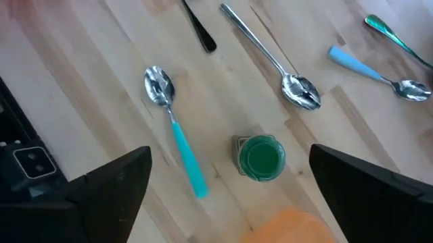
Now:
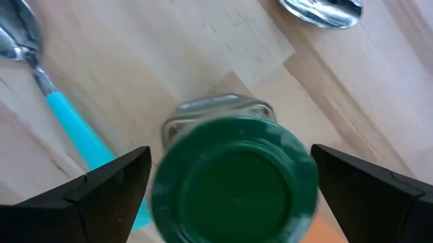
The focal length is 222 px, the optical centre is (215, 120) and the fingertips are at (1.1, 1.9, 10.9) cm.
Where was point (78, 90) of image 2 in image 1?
[184, 123]
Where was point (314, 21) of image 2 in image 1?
[298, 106]
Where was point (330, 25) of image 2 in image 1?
[306, 108]
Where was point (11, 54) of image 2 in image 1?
[163, 103]
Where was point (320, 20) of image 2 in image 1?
[301, 105]
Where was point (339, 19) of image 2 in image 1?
[310, 106]
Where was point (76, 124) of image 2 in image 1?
[182, 138]
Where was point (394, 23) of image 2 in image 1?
[340, 111]
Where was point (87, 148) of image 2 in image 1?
[184, 150]
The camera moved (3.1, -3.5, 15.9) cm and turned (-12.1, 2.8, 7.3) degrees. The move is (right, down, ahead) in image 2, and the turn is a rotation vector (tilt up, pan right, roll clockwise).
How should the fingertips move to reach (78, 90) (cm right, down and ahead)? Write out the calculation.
Match in image 1: (184, 123)
Lens distortion: small
With the camera's turn undone = (184, 123) rotated by (12.1, -2.8, -7.3) degrees = (170, 80)
Disparity in x = 170 - 78 = 92 px
Pixels from centre = 170 - 215 = -45 px
Depth = (focal length * move right - pixels from centre * move ahead) / disparity = (222 * 3.1 - (-45) * 15.9) / 92 = (688.2 - (-715.5)) / 92 = 1403.7 / 92 = 15.3 cm
Right of the camera = (x - centre x) * depth / focal length = (78 - 215) * 15.3 / 222 = -9.4 cm
Down from the camera = (y - centre y) * depth / focal length = (90 - 120) * 15.3 / 222 = -2.1 cm
From the fingertips = (right, down, depth) - fingertips = (-9.4, -2.1, 15.3) - (1.1, 1.9, 10.9) = (-10.5, -4.0, 4.4) cm
Between the fingers? no
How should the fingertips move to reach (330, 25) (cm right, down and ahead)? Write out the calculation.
Match in image 1: (306, 108)
Lens distortion: small
With the camera's turn undone = (306, 108) rotated by (12.1, -2.8, -7.3) degrees = (292, 49)
Disparity in x = 292 - 330 = -38 px
Pixels from centre = 292 - 215 = 77 px
Depth = (focal length * move right - pixels from centre * move ahead) / disparity = (222 * 3.1 - 77 * 15.9) / (-38) = (688.2 - 1224.3) / (-38) = -536.1 / (-38) = 14.1 cm
Right of the camera: about 7.5 cm
Down from the camera: about -6.1 cm
From the fingertips = (right, down, depth) - fingertips = (7.5, -6.1, 14.1) - (1.1, 1.9, 10.9) = (6.4, -8.0, 3.2) cm
Between the fingers? no
